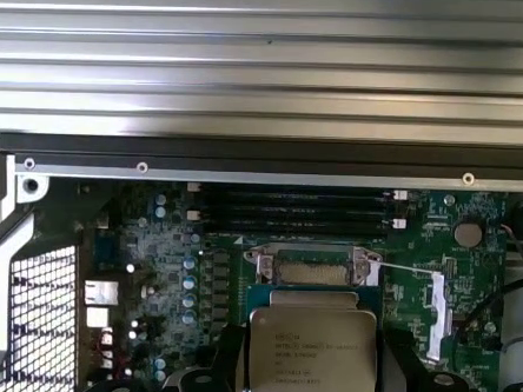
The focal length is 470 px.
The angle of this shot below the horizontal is 86°.
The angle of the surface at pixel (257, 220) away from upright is 85°.
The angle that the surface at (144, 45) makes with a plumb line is 90°.
